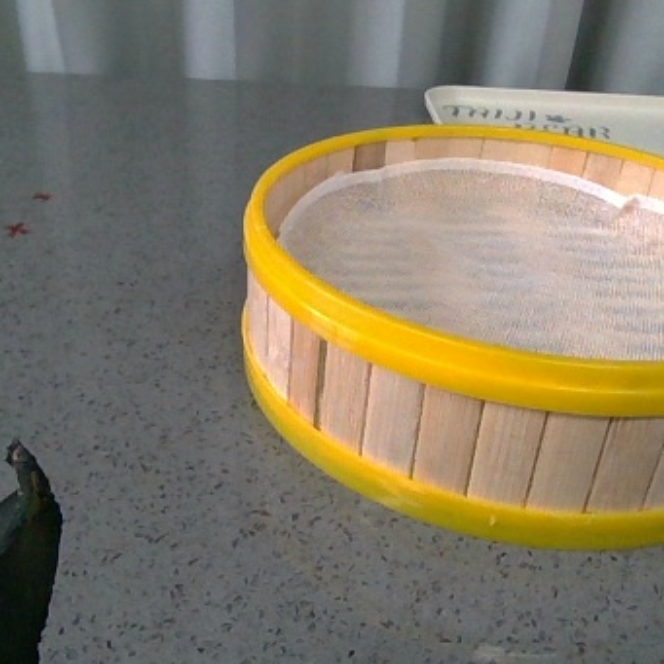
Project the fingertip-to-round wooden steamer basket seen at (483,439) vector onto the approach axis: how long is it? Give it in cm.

10.2

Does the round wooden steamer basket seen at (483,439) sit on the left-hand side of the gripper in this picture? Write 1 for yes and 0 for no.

0

